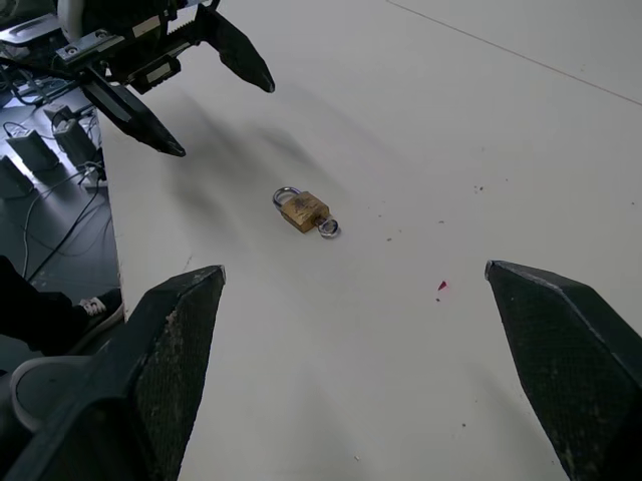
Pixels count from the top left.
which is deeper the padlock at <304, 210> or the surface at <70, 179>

surface at <70, 179>

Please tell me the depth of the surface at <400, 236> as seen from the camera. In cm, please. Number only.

23.2

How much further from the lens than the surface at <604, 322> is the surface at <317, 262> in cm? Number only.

16.4

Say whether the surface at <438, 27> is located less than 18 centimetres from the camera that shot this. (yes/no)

No.

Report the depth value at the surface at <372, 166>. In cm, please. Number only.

27.7

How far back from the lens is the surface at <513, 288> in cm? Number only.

9.1

